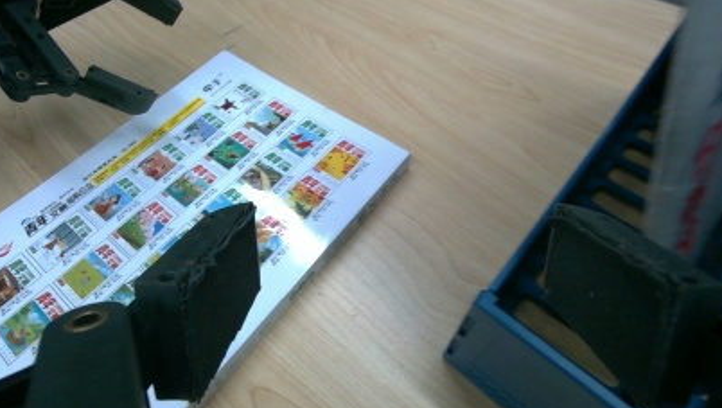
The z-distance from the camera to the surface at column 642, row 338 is 0.066 metres.
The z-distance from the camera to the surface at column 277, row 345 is 0.212 metres.
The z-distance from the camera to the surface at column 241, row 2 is 0.393 metres.
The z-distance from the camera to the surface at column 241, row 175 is 0.254 metres.
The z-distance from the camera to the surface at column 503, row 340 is 0.133 metres.
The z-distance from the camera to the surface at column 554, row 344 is 0.201 metres.
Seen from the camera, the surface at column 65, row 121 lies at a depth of 0.315 metres.
